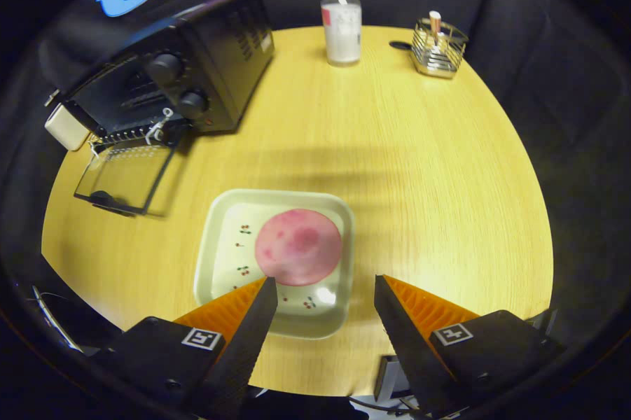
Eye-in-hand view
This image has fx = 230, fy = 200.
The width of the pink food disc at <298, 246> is 8.2 cm.
